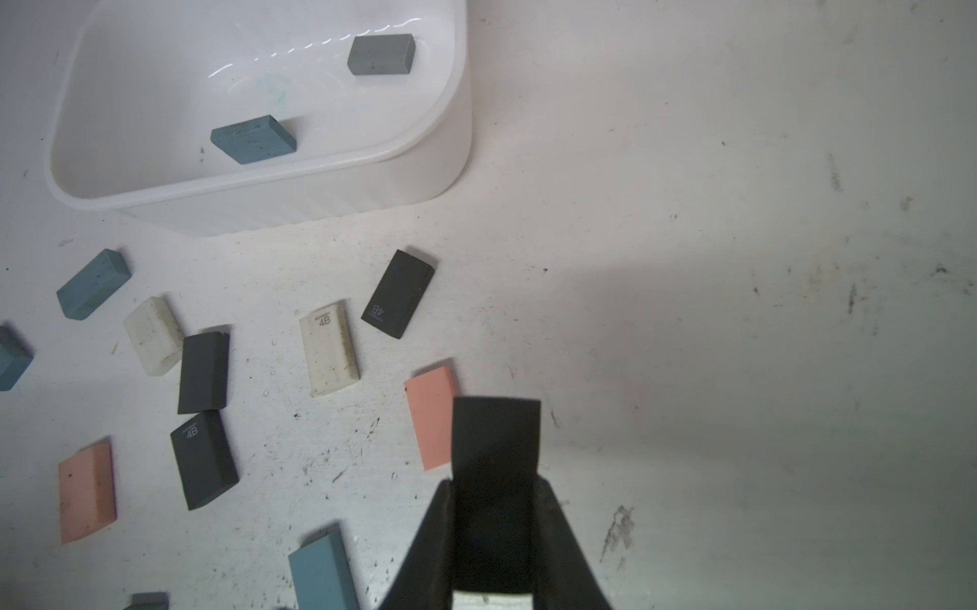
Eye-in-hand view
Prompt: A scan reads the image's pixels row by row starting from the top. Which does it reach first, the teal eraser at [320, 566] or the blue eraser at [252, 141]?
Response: The blue eraser

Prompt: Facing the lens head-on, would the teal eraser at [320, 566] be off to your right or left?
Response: Right

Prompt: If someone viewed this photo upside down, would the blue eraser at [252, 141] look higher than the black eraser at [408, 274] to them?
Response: No

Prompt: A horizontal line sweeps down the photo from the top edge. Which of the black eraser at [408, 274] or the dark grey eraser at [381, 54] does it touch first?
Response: The dark grey eraser

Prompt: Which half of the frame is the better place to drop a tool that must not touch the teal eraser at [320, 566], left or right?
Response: Right

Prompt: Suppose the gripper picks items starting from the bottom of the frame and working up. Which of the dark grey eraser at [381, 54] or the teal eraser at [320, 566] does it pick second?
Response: The dark grey eraser

